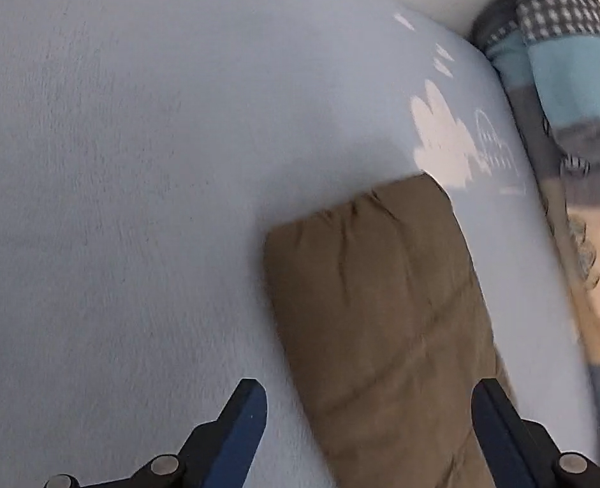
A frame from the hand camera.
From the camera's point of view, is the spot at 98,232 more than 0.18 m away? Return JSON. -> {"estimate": false}
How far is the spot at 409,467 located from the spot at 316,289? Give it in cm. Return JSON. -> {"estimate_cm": 9.1}
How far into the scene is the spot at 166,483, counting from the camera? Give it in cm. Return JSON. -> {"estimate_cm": 6.5}
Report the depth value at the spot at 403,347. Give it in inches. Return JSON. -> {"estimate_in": 6.3}
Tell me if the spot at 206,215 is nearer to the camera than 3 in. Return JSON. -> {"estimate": false}
